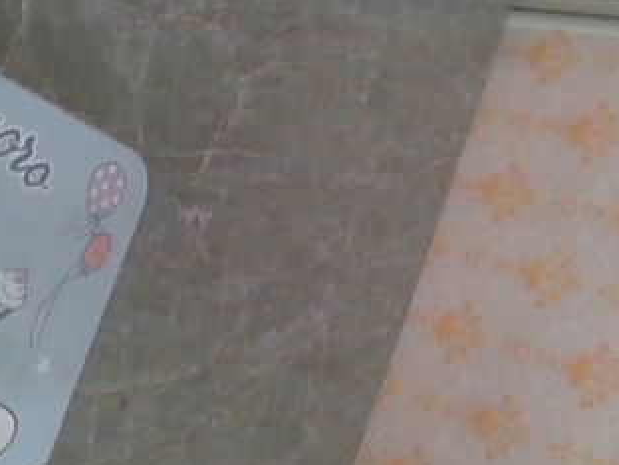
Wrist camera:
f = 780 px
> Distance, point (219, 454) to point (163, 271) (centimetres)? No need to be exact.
15
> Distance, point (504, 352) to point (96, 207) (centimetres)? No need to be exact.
56
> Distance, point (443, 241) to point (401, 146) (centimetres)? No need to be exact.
19
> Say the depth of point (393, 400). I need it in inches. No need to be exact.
29
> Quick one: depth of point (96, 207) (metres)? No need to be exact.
0.23
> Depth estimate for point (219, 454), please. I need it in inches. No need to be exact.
19
